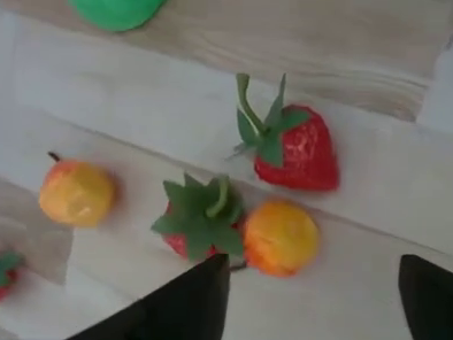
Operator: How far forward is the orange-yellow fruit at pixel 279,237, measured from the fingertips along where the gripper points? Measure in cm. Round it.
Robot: 3 cm.
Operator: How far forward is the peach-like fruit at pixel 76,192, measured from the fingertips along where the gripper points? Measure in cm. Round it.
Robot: 6 cm.
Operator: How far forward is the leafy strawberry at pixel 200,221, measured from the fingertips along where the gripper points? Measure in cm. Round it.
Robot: 4 cm.
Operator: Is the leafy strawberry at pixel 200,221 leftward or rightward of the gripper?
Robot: Left.
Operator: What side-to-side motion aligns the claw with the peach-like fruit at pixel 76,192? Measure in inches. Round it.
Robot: Left 4 in.
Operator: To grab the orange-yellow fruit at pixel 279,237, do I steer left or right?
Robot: Left.
